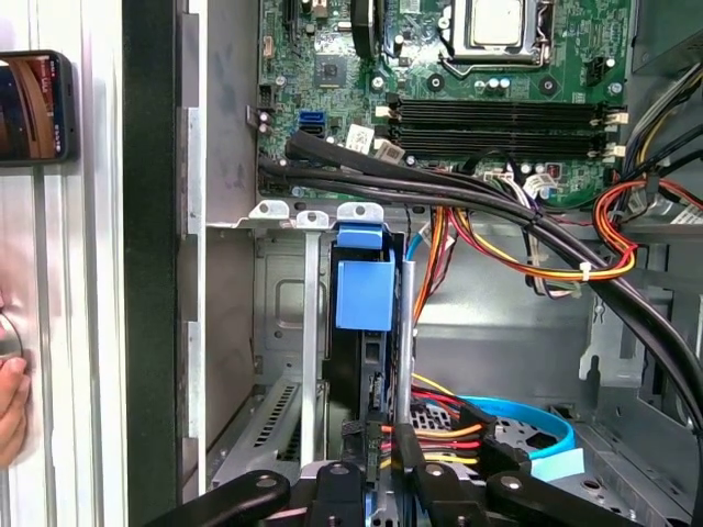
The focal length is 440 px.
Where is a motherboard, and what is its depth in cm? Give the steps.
Location: (421, 82)
Opposite edges: (258, 103), (622, 103)
Size in pixels = 622 - 258 = 364 px
Real size ≈ 24.2 cm
Depth = focal length × real size / size in pixels = 440 × 24.2 / 364 = 29.3 cm
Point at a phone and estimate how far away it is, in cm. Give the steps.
Location: (37, 109)
Opposite edges: (38, 51), (38, 164)
Size in pixels = 164 - 51 = 113 px
Real size ≈ 7.9 cm
Depth = focal length × real size / size in pixels = 440 × 7.9 / 113 = 30.8 cm
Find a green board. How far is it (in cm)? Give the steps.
Location: (589, 26)
Opposite edges: (259, 78), (624, 78)
Size in pixels = 624 - 259 = 365 px
Real size ≈ 24.5 cm
Depth = focal length × real size / size in pixels = 440 × 24.5 / 365 = 29.5 cm
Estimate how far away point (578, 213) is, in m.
0.298
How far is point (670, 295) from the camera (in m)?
0.301
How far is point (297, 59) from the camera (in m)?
0.294
